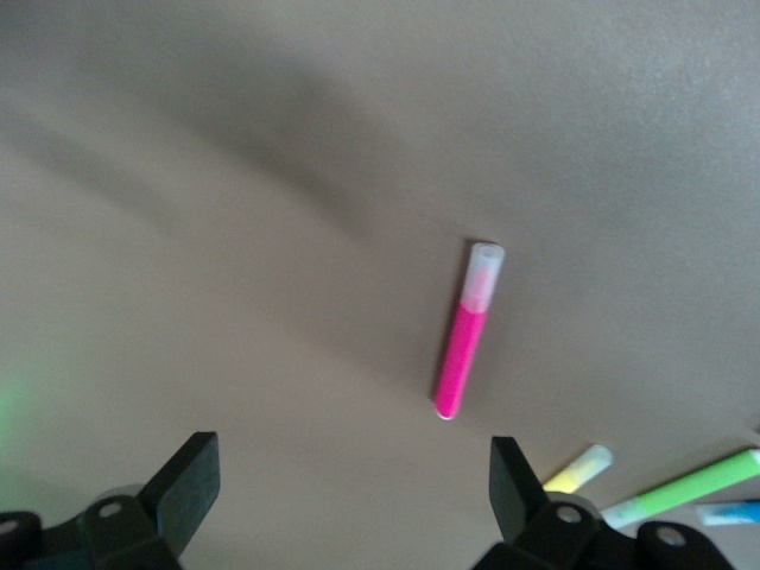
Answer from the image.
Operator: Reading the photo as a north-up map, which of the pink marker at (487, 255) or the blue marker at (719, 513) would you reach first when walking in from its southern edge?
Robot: the blue marker
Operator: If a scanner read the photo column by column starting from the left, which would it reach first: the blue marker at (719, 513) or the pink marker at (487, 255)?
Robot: the pink marker
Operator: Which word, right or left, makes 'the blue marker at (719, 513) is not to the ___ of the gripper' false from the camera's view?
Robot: right
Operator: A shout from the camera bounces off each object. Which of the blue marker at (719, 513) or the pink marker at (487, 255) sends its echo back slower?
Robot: the blue marker
